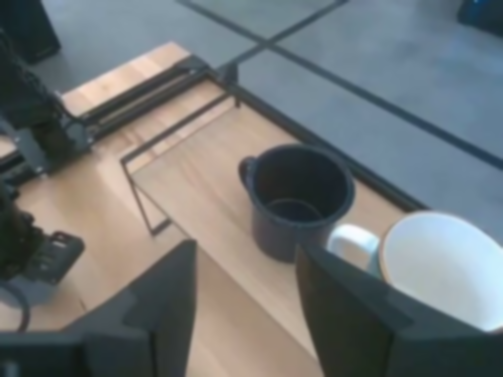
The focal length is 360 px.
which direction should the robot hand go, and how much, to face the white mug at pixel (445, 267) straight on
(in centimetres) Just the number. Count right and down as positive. (+15.0, +8.0)
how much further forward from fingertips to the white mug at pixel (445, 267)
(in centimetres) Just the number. 12.3
